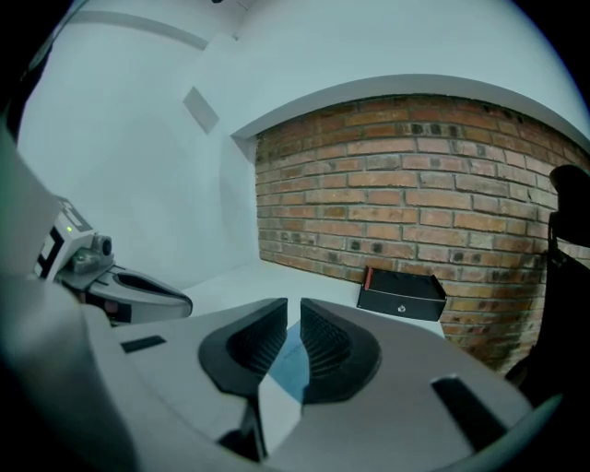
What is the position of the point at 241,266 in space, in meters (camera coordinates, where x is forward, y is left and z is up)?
(0.670, 0.267, -0.180)

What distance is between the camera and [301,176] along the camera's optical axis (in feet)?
1.859

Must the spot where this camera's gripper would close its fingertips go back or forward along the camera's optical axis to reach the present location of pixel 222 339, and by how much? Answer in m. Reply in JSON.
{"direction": "back", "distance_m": 0.062}

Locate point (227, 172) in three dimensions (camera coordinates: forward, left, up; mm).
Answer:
(591, 318, 277)

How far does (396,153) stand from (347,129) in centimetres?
20.1

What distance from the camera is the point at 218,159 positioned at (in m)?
0.547

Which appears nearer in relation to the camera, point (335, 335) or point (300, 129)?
point (335, 335)

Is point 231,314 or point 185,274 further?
point 185,274

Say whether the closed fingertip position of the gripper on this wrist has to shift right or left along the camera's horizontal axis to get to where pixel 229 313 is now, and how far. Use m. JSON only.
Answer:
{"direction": "left", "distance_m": 0.031}

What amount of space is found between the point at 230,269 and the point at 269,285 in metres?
0.251

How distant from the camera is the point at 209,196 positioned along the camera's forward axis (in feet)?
1.787

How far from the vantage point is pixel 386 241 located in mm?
423

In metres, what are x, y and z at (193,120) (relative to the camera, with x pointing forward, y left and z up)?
(0.508, 0.526, 0.577)

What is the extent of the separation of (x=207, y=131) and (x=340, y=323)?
90.9 centimetres

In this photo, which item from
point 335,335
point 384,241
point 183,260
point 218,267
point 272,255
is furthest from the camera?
point 272,255

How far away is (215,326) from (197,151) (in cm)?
82.3

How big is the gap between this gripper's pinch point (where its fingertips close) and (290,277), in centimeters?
47.7

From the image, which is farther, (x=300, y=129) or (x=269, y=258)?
(x=269, y=258)

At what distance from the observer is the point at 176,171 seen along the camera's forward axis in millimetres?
504

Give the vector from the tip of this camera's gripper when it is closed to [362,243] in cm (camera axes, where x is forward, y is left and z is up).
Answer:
(36.3, -25.1, 0.9)

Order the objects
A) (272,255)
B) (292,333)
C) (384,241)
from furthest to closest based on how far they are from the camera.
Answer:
(272,255), (384,241), (292,333)

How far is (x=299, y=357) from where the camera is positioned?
224 mm

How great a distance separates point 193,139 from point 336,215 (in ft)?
2.574

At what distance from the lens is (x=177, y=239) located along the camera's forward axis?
0.455 m

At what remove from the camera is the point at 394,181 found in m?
0.385

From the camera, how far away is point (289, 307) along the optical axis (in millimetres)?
381

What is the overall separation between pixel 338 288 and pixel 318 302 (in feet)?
1.410
